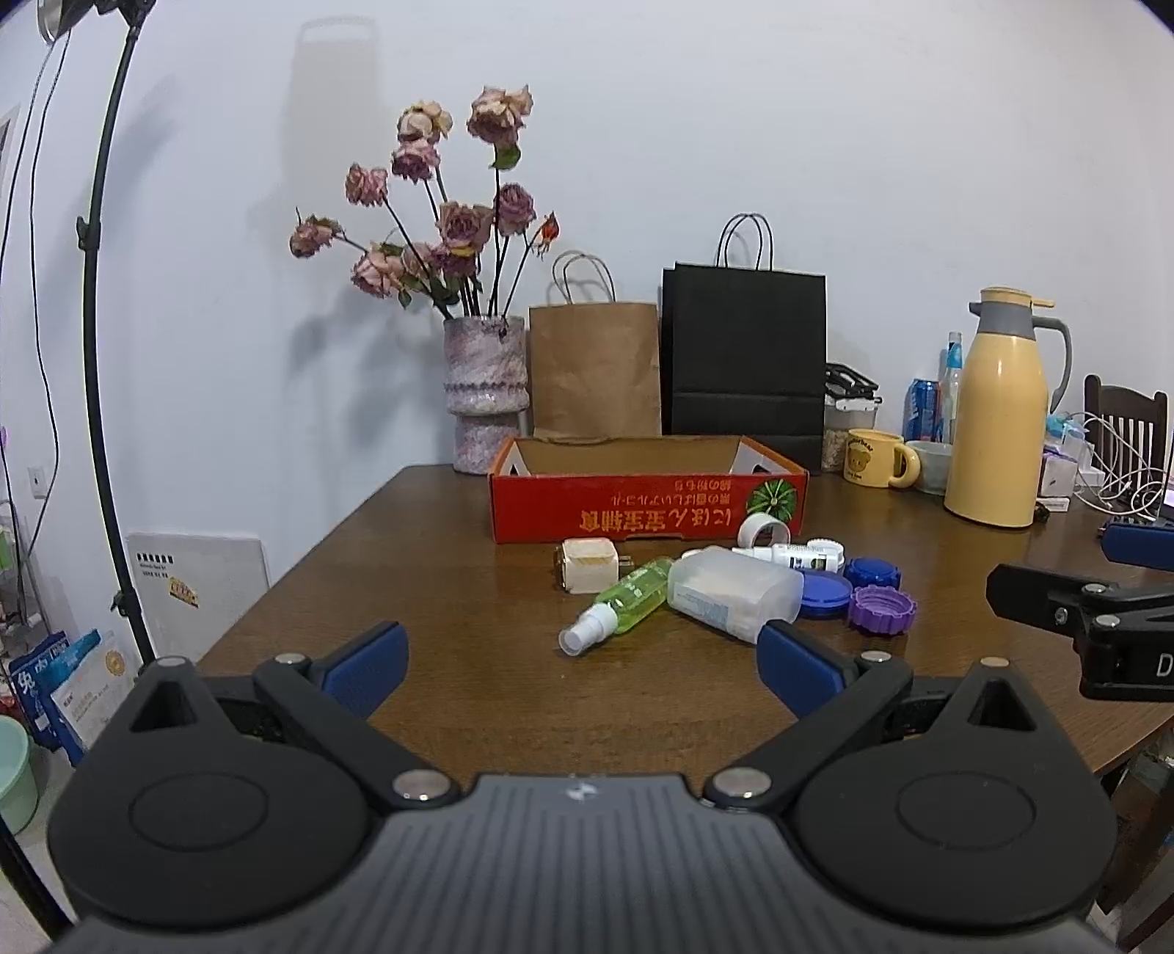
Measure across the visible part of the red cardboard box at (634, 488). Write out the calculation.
True size ~ 32.5 cm
Edge pixels: (490, 490), (806, 486)
Apparent size = sqrt((806 - 490)**2 + (490 - 486)**2) = 316 px
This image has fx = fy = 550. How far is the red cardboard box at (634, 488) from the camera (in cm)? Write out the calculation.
Depth = focal length * true size / apparent size = 550 * 32.5 / 316 = 56.6 cm
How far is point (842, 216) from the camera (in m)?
0.840
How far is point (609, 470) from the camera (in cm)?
76.2
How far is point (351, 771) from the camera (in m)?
0.060
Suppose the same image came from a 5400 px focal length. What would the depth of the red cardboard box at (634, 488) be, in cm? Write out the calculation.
Depth = focal length * true size / apparent size = 5400 * 32.5 / 316 = 555.4 cm
